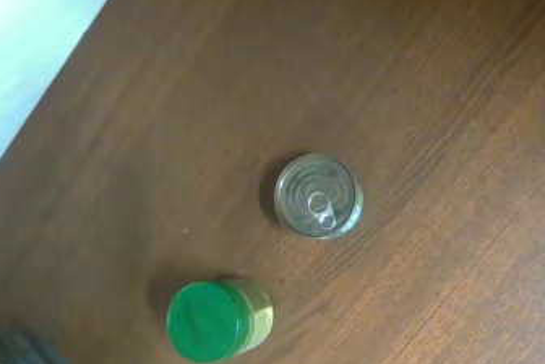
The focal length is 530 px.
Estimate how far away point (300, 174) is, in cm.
47.1
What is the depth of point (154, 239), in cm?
54.9
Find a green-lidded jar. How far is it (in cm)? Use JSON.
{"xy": [223, 312], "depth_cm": 42.2}
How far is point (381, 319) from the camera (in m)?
0.463
